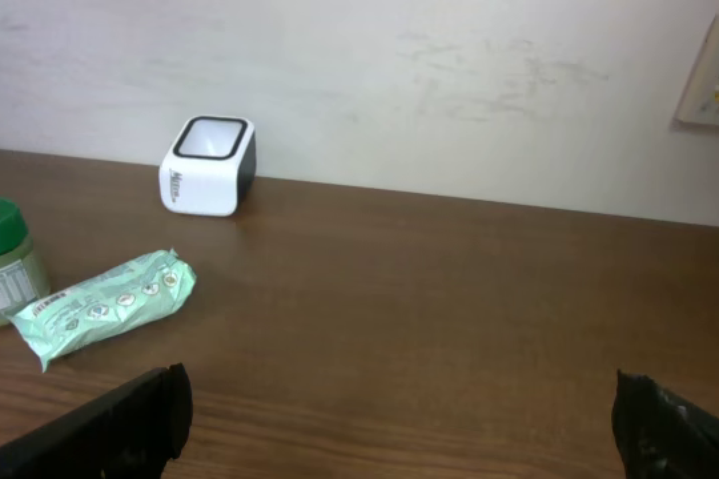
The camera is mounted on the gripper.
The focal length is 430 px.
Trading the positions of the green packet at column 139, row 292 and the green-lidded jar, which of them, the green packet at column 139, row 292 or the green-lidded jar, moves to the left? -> The green packet.
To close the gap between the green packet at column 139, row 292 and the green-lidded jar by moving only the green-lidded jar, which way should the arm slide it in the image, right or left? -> Right.
